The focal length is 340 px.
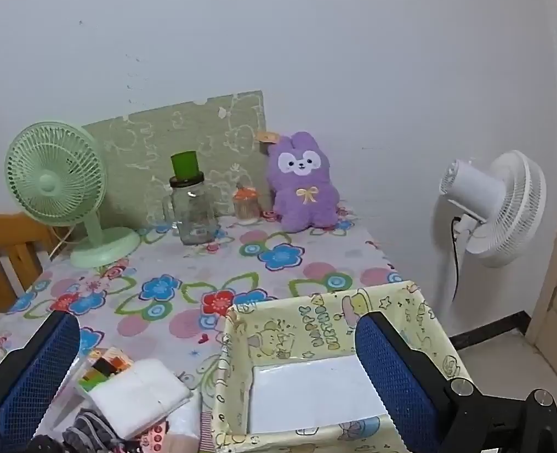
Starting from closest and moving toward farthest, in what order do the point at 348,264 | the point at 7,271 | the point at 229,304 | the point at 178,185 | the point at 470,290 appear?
1. the point at 229,304
2. the point at 348,264
3. the point at 178,185
4. the point at 7,271
5. the point at 470,290

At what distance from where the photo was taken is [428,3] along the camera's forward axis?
25.40 inches

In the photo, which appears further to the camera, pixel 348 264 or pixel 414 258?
pixel 414 258

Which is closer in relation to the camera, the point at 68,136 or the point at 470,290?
the point at 68,136

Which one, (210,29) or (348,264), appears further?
(210,29)

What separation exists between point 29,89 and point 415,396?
3.072 feet

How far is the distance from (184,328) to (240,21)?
0.627 m

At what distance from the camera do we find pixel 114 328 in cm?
45.4

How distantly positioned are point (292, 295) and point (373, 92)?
1.695ft

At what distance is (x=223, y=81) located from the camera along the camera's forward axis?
2.271 feet

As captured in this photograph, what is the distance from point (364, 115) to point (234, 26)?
35.7 cm

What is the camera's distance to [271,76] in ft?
2.291

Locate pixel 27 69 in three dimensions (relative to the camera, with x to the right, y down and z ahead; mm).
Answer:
(-612, -400, 605)

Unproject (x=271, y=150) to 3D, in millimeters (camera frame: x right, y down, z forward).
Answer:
(-14, -165, 725)

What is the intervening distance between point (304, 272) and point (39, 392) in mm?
484

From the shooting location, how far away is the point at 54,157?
0.499 m

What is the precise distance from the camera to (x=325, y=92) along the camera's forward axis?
72.2 centimetres

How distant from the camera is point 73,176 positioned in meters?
0.524

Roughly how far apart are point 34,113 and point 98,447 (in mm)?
788

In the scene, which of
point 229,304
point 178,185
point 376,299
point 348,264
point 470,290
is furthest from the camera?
point 470,290

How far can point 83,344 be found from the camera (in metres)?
0.419

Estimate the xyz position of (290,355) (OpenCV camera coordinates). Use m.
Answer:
(0.016, 0.135, 0.341)

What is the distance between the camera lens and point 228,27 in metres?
0.643
